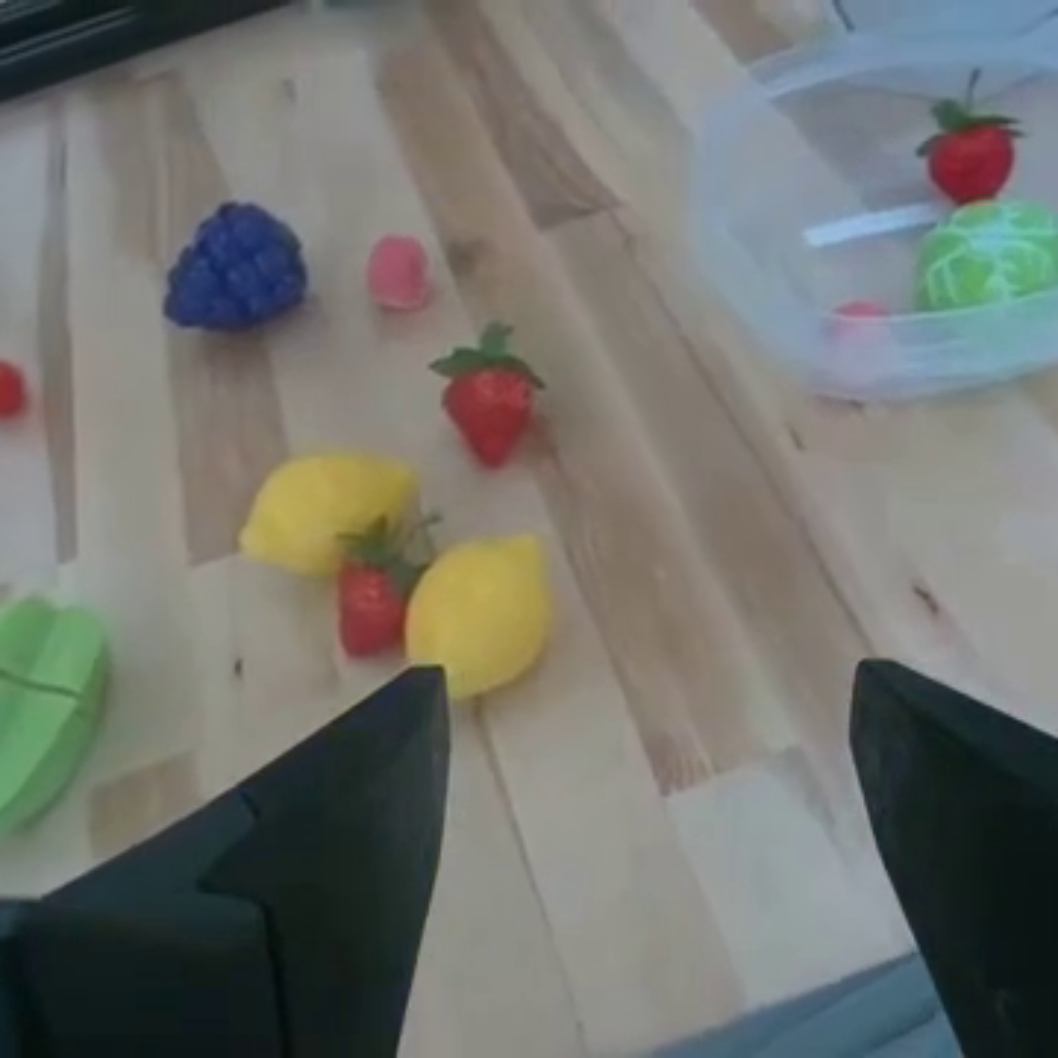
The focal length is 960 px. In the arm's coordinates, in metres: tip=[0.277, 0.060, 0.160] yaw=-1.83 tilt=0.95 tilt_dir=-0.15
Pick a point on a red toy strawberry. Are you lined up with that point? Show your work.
Red toy strawberry: pixel (965, 151)
Spot straight below the gripper: (700, 966)
Gap right in the image: about 0.126 m
Gap up in the image: about 0.286 m
Image right, in the arm's axes = (cos(yaw), sin(yaw)) = (cos(-1.83), sin(-1.83)) = (-0.256, -0.967)
Image up, in the arm's axes = (-sin(yaw), cos(yaw)) = (0.967, -0.256)
Move = gap right * image right + gap up * image up = 0.126 * (-0.256, -0.967) + 0.286 * (0.967, -0.256) = (0.244, -0.195) m
Target = tip + move = (0.277, 0.060) + (0.244, -0.195) = (0.521, -0.135) m
Distance to move = sqrt(0.244^2 + (-0.195)^2) = 0.312 m
Lined up (within 0.02 m)? 0.312 >= 0.02, so no
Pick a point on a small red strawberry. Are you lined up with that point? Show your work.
Small red strawberry: pixel (489, 395)
Spot straight below the gripper: (700, 966)
Gap right in the image: about -0.062 m
Gap up in the image: about 0.190 m
Image right, in the arm's axes = (cos(yaw), sin(yaw)) = (cos(-1.83), sin(-1.83)) = (-0.256, -0.967)
Image up, in the arm's axes = (-sin(yaw), cos(yaw)) = (0.967, -0.256)
Move = gap right * image right + gap up * image up = -0.062 * (-0.256, -0.967) + 0.190 * (0.967, -0.256) = (0.200, 0.011) m
Target = tip + move = (0.277, 0.060) + (0.200, 0.011) = (0.477, 0.071) m
Distance to move = sqrt(0.200^2 + 0.011^2) = 0.200 m
Lined up (within 0.02 m)? 0.200 >= 0.02, so no
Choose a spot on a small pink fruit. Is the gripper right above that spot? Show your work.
Small pink fruit: pixel (398, 260)
Spot straight below the gripper: (700, 966)
Gap right in the image: about -0.107 m
Gap up in the image: about 0.280 m
Image right, in the arm's axes = (cos(yaw), sin(yaw)) = (cos(-1.83), sin(-1.83)) = (-0.256, -0.967)
Image up, in the arm's axes = (-sin(yaw), cos(yaw)) = (0.967, -0.256)
Move = gap right * image right + gap up * image up = -0.107 * (-0.256, -0.967) + 0.280 * (0.967, -0.256) = (0.298, 0.032) m
Target = tip + move = (0.277, 0.060) + (0.298, 0.032) = (0.575, 0.092) m
Distance to move = sqrt(0.298^2 + 0.032^2) = 0.300 m
Lined up (within 0.02 m)? 0.300 >= 0.02, so no
